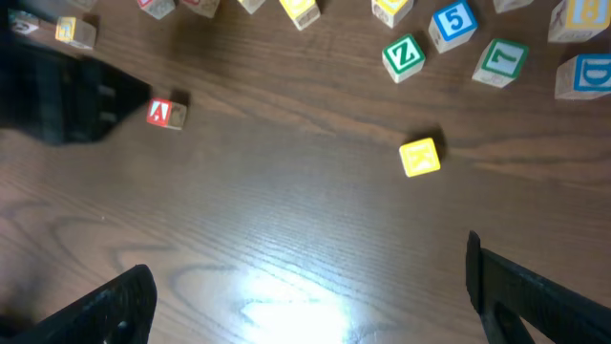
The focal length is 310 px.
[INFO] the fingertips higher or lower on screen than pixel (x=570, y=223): lower
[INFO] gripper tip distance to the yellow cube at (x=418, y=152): 23 centimetres
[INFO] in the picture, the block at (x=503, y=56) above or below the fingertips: above
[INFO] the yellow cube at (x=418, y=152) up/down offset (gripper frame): 3 centimetres down
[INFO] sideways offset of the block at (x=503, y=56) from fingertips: 17 centimetres to the right
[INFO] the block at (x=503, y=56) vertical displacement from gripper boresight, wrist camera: 5 centimetres up
